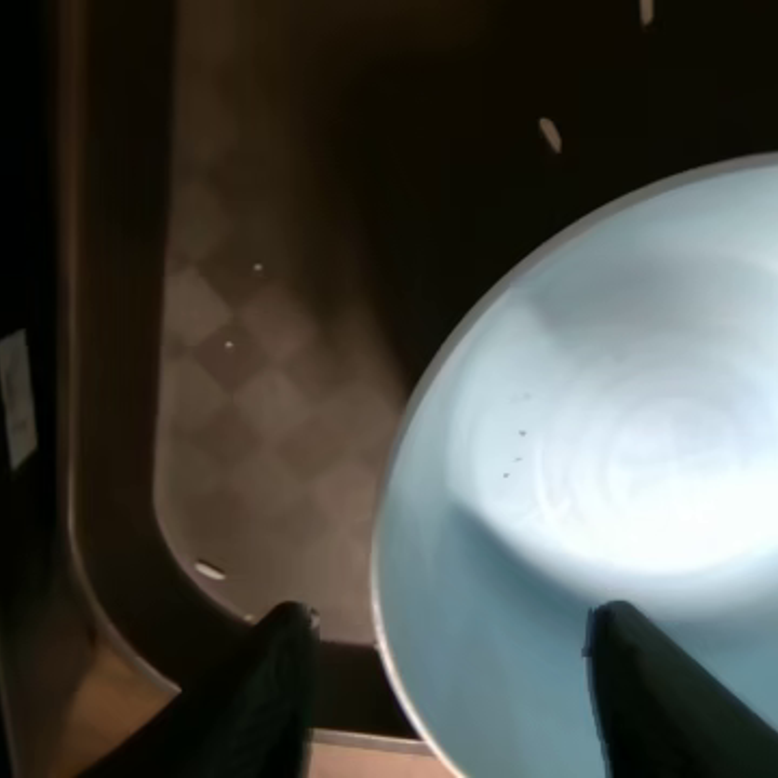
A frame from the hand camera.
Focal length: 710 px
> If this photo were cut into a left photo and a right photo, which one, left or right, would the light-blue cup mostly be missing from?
Left.
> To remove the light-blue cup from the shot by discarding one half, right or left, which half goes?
Right.
